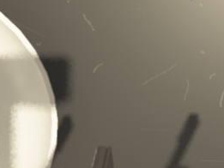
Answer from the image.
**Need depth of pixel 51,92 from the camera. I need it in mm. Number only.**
282

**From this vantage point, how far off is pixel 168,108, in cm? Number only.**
31

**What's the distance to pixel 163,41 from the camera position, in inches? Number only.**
12

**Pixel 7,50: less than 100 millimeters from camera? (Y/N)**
N

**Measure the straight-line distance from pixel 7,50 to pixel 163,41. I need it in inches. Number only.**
4

